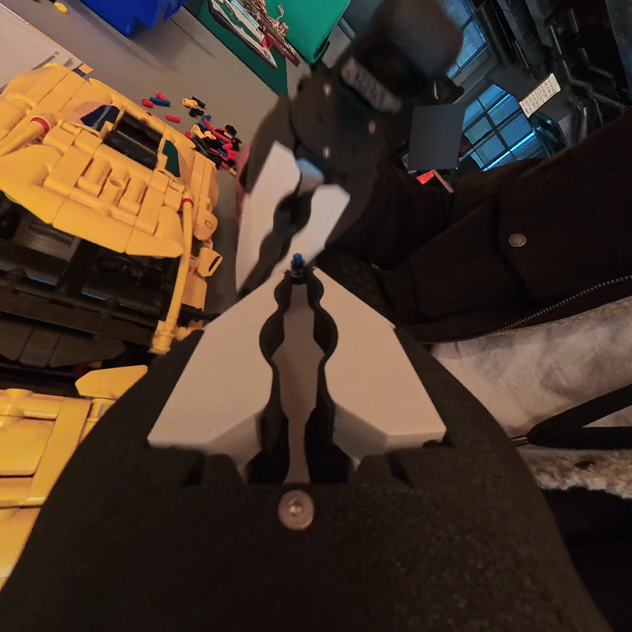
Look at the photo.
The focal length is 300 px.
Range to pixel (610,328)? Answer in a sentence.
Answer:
Its depth is about 10.5in.
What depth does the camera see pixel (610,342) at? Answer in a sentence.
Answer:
It's about 10.5in away.
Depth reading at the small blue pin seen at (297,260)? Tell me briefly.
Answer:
5.4in from the camera.
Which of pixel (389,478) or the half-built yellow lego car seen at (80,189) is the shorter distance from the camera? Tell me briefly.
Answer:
Pixel (389,478), it seems.
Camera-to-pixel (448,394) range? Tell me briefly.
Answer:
Looks like 3.0in.
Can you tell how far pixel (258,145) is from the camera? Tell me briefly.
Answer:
7.4in, roughly.
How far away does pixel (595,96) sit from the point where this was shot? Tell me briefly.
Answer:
Somewhere near 174.1in.
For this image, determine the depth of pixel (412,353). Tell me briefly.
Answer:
3.5in, roughly.
